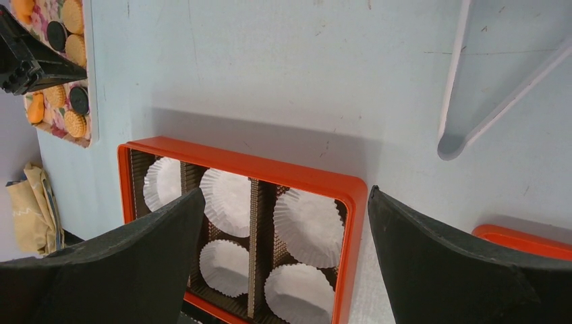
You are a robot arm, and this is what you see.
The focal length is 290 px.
Query: How far does the camera sit from the spot at x=466, y=143? No need to be exact.
Result: Looks like 247 mm.
Query: 30 mm — is the spot at x=107, y=300 closer than that to the camera? Return a boolean.
Result: False
Query: Give me the range from the camera to the spot at x=496, y=73. No need to be exact.
Result: The depth is 228 mm.
Query: How far is the spot at x=423, y=52 to the spot at x=496, y=73? No need to be exact.
Result: It comes to 58 mm.
Query: Work out how far the spot at x=216, y=285 is from the camera's viewpoint. No need to be exact.
Result: 397 mm or so.
Query: Out of the spot at x=64, y=186 and the spot at x=167, y=86, which one is the farther away?
Result: The spot at x=64, y=186, by depth.
